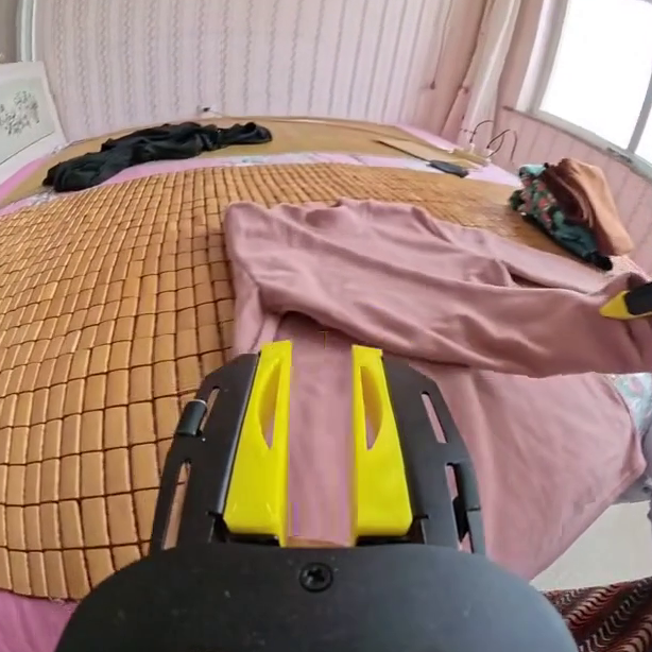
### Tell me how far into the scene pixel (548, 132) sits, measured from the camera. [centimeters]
Approximately 136.7 centimeters.

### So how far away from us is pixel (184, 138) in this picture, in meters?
It's roughly 0.828 meters from the lens.

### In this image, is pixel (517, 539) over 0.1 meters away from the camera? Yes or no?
Yes

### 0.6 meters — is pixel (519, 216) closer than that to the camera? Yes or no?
No

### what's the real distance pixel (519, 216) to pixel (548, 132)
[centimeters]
Approximately 133.7 centimeters.

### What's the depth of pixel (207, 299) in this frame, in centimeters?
That's 34.7 centimeters.

